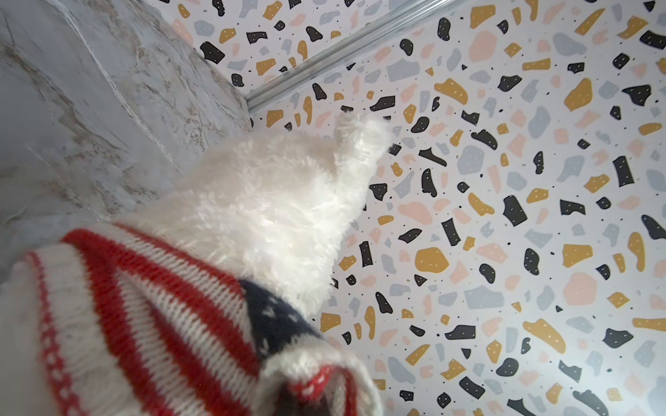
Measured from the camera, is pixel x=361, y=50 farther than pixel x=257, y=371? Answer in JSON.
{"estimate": true}

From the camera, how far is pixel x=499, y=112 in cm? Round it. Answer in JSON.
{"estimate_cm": 68}

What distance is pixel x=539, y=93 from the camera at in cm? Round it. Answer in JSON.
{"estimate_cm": 68}

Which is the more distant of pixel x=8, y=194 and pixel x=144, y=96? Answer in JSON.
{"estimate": "pixel x=144, y=96"}

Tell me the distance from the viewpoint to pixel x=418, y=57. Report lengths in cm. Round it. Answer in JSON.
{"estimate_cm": 72}

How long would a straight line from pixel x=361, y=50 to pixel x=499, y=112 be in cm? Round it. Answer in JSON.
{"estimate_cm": 33}

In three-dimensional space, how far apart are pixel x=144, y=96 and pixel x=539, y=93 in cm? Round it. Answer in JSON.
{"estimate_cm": 73}

